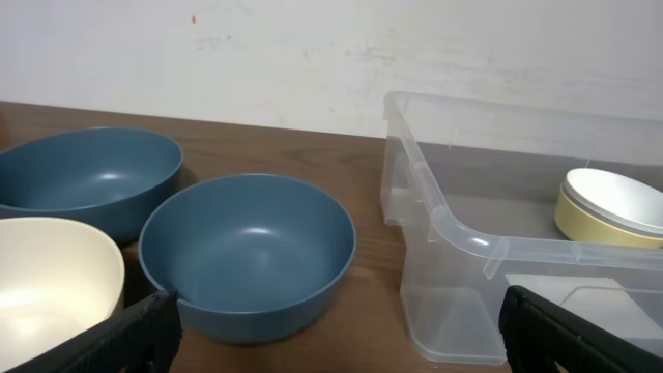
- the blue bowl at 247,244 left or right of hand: Left.
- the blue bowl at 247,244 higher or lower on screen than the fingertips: Higher.
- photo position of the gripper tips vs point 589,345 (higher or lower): Higher.
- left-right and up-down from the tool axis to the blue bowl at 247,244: Left 3.5 in; down 5.1 in.
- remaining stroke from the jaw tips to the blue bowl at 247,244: 8.3 in.
